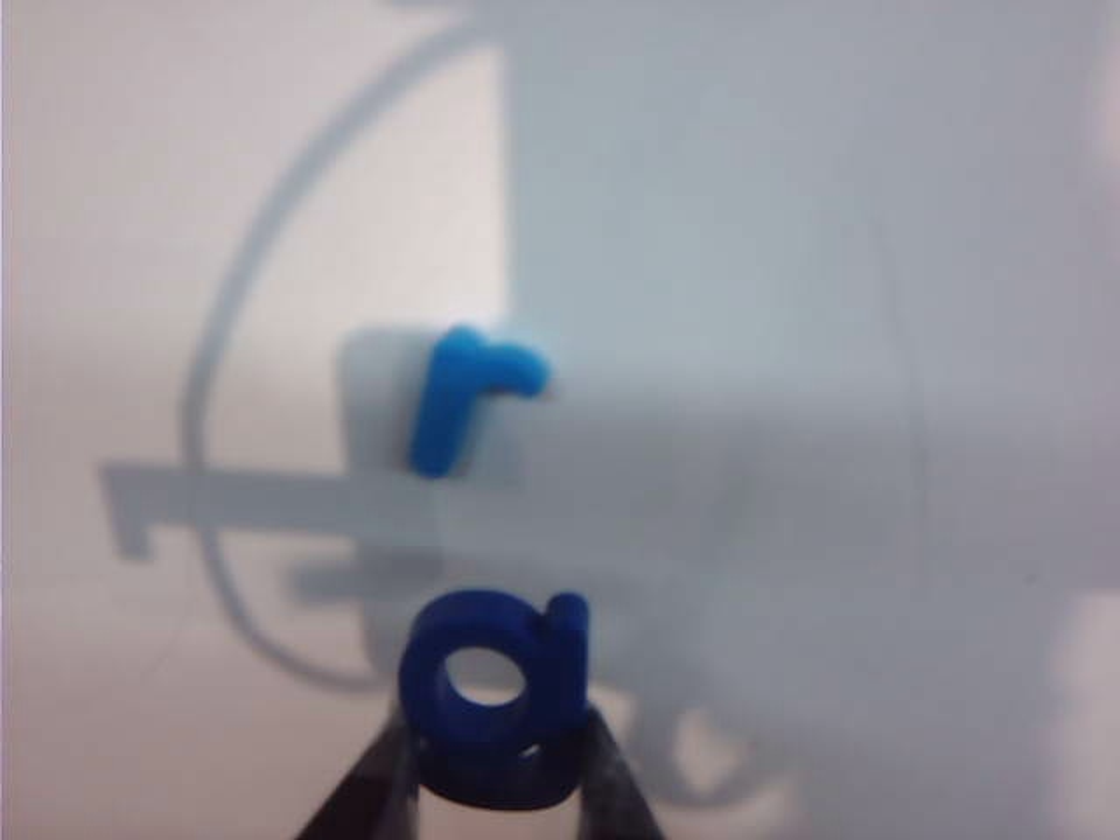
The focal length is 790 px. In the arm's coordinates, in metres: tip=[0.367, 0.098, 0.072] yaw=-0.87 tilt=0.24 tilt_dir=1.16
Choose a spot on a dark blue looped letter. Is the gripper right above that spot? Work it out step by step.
Dark blue looped letter: pixel (490, 674)
Spot straight below the gripper: (506, 692)
Error right in the picture ~ -0.009 m
Error up in the picture ~ -0.022 m, ignoring height (the point only appears above the landing spot because of the viewpoint)
Picture right, in the arm's axes = (cos(yaw), sin(yaw)) = (cos(-0.87), sin(-0.87)) = (0.645, -0.764)
Picture up, in the arm's axes = (-sin(yaw), cos(yaw)) = (0.764, 0.645)
Move = error right * picture right + error up * picture up = -0.009 * (0.645, -0.764) + (-0.022) * (0.764, 0.645) = (-0.023, -0.007) m
Goal = tip + move = (0.367, 0.098) + (-0.023, -0.007) = (0.344, 0.091) m
Distance to move = sqrt((-0.023)**2 + (-0.007)**2) = 0.024 m
Lined up (within 0.02 m)? 0.024 >= 0.02, so no
